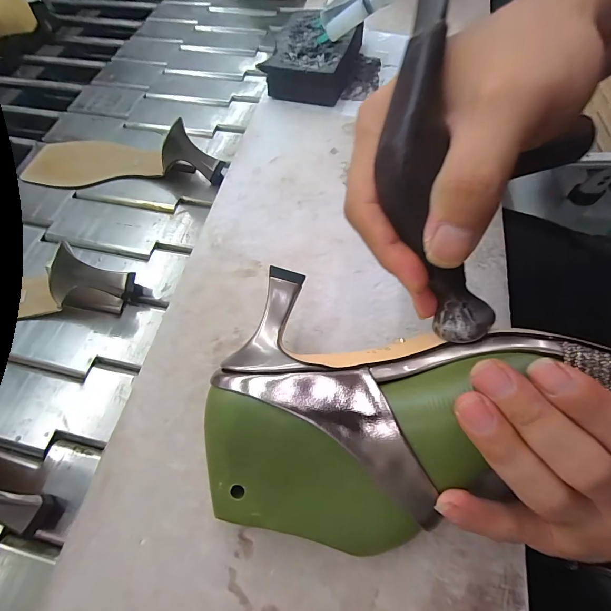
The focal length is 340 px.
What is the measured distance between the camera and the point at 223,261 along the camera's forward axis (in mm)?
272

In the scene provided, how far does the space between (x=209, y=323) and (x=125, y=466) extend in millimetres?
104

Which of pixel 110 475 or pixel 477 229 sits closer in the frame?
pixel 477 229

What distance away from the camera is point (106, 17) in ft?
1.992

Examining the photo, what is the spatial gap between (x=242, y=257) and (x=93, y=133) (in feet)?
1.132

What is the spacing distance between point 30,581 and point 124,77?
0.589 m

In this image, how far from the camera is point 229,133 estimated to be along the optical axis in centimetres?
43.1

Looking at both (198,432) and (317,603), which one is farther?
(198,432)

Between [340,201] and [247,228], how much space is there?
8.5cm

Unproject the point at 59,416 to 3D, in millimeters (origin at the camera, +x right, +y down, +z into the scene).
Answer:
(-199, 90, 273)

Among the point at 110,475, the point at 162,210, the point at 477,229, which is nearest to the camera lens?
the point at 477,229

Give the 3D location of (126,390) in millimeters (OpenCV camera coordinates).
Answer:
(-148, 71, 279)

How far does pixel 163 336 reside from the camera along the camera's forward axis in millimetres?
245

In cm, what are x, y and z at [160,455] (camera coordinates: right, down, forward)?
(-9.1, 9.5, 21.2)

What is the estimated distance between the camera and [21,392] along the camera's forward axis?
0.282 metres

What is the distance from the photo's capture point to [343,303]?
0.834 ft

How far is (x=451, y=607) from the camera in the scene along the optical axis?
171 millimetres

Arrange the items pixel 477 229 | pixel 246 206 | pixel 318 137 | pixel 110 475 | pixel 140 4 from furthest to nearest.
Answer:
1. pixel 140 4
2. pixel 318 137
3. pixel 246 206
4. pixel 110 475
5. pixel 477 229

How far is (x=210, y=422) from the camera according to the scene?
177 millimetres

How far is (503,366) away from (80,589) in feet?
0.800

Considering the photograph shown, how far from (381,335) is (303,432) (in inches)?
4.20

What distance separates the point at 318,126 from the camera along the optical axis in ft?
1.132

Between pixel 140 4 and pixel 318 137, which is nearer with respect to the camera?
pixel 318 137
